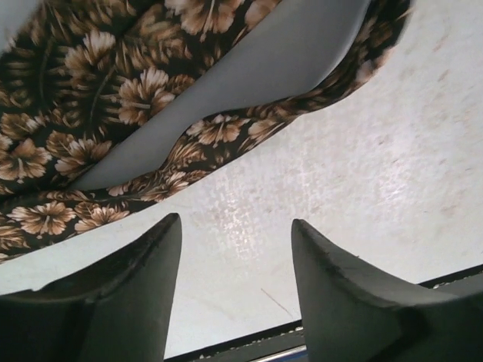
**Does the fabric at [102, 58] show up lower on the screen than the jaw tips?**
No

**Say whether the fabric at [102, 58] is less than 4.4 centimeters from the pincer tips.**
No

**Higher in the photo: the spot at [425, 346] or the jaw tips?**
The jaw tips

